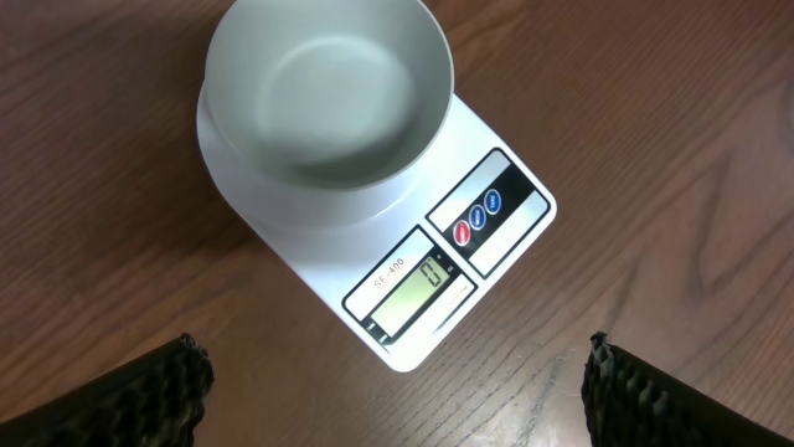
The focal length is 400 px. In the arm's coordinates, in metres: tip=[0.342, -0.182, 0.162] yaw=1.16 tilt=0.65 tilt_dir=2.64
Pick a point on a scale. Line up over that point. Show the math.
Scale: pixel (412, 242)
Going straight down, the gripper lands at: (381, 326)
Gap right in the image ≈ 0.018 m
Gap up in the image ≈ 0.051 m
Image right, in the arm's axes = (cos(yaw), sin(yaw)) = (cos(1.16), sin(1.16)) = (0.399, 0.917)
Image up, in the arm's axes = (-sin(yaw), cos(yaw)) = (-0.917, 0.399)
Move = gap right × image right + gap up × image up = 0.018 × (0.399, 0.917) + 0.051 × (-0.917, 0.399) = (-0.040, 0.037) m
Goal = tip + move = (0.342, -0.182) + (-0.040, 0.037) = (0.302, -0.145) m
Length of the move = √((-0.040)² + 0.037²) = 0.054 m
Lined up before moving (within 0.02 m)? 0.054 ≥ 0.02, so no
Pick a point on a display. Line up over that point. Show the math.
Display: pixel (428, 277)
Going straight down, the gripper lands at: (381, 326)
Gap right in the image ≈ 0.028 m
Gap up in the image ≈ 0.030 m
Image right, in the arm's axes = (cos(yaw), sin(yaw)) = (cos(1.16), sin(1.16)) = (0.399, 0.917)
Image up, in the arm's axes = (-sin(yaw), cos(yaw)) = (-0.917, 0.399)
Move = gap right × image right + gap up × image up = 0.028 × (0.399, 0.917) + 0.030 × (-0.917, 0.399) = (-0.016, 0.038) m
Goal = tip + move = (0.342, -0.182) + (-0.016, 0.038) = (0.326, -0.144) m
Length of the move = √((-0.016)² + 0.038²) = 0.041 m
Lined up before moving (within 0.02 m)? 0.041 ≥ 0.02, so no
